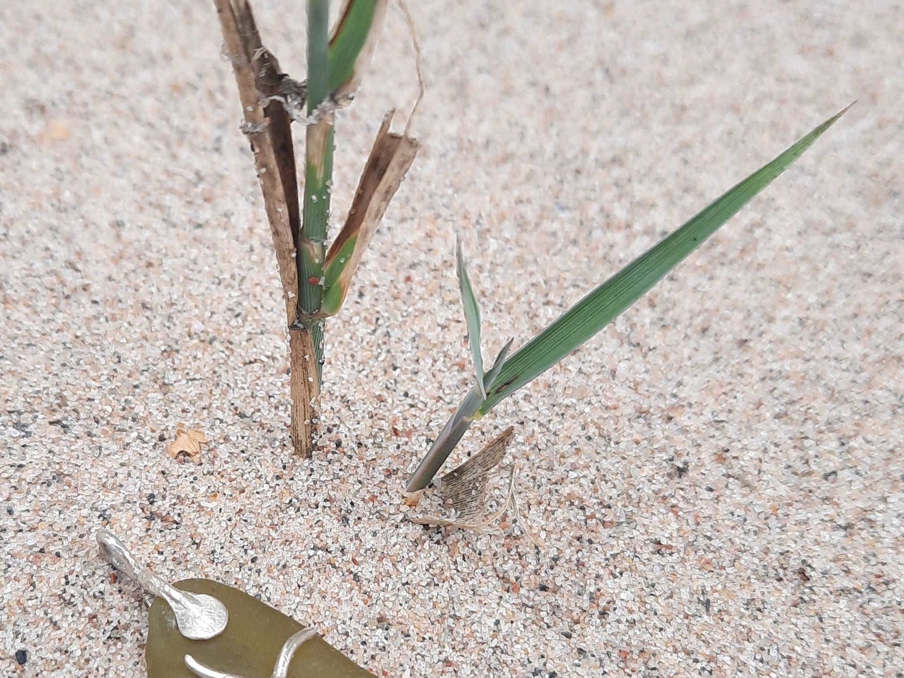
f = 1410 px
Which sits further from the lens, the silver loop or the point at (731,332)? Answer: the point at (731,332)
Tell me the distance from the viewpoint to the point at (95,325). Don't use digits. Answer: seventeen centimetres
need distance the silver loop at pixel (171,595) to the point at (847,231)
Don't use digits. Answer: eleven centimetres
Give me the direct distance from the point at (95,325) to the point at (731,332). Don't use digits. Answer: eight centimetres
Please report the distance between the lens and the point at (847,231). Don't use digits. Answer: twenty centimetres
